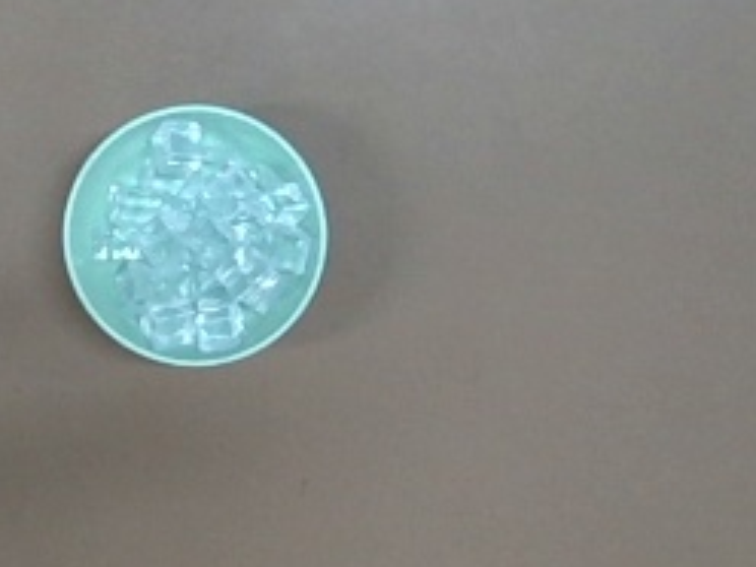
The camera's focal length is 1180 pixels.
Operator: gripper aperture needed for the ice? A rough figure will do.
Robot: That'd be about 107 mm.
